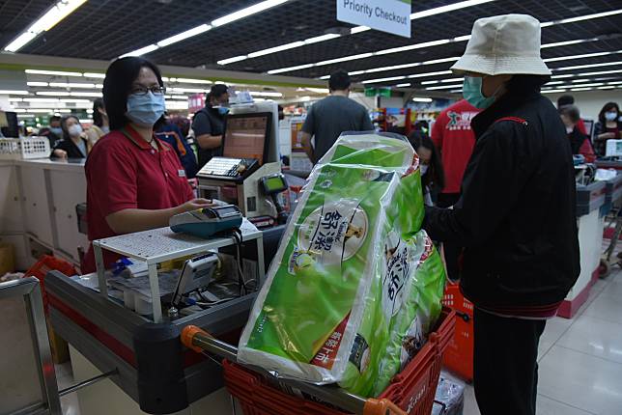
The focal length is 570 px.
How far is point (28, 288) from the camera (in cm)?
124.5
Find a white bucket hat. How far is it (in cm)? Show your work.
Position in the image: (503, 47)
Endpoints: (451, 67), (539, 41)
Size in the image = sqrt((539 - 451)^2 + (67 - 41)^2) = 92 px
Real size: about 28.6 cm
Distance = focal length * real size / size in the image = 570 * 28.6 / 92 = 177.2 cm
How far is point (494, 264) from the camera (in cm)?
181.4
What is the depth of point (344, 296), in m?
1.222
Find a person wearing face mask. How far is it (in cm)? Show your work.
Position in the image: (133, 161)
Endpoints: (108, 267), (137, 57)
Size in the image = sqrt((137 - 108)^2 + (267 - 57)^2) = 212 px
Real size: about 74.5 cm
Distance = focal length * real size / size in the image = 570 * 74.5 / 212 = 200.3 cm
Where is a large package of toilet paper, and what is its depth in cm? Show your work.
Position in the image: (342, 268)
Endpoints: (303, 378), (390, 137)
Size in the image = sqrt((390 - 303)^2 + (378 - 137)^2) = 256 px
Real size: about 57.1 cm
Distance = focal length * real size / size in the image = 570 * 57.1 / 256 = 127.1 cm
